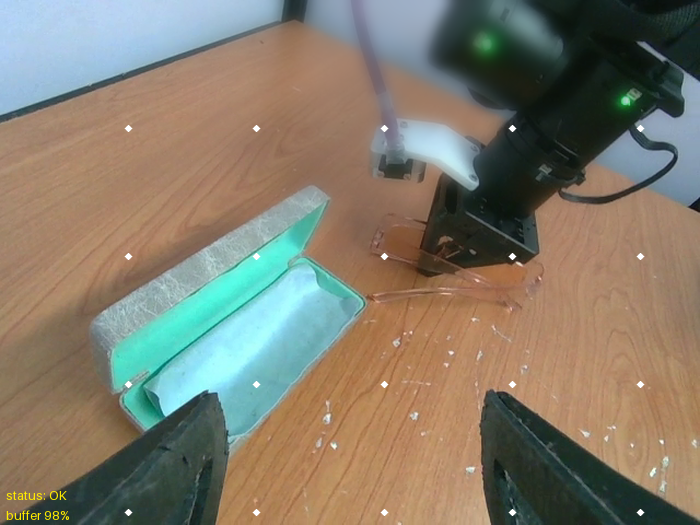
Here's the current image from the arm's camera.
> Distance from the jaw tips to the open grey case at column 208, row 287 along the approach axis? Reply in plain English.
About 4.9 in.
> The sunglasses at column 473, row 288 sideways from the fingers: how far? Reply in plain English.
4.2 in to the right, roughly.
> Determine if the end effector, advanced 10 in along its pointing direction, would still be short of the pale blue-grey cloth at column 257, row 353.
No.
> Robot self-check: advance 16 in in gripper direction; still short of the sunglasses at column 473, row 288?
No.
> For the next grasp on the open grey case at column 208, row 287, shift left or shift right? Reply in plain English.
Left, judging by the image.
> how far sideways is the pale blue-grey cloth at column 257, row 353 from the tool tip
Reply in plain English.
Probably 2.4 in to the left.
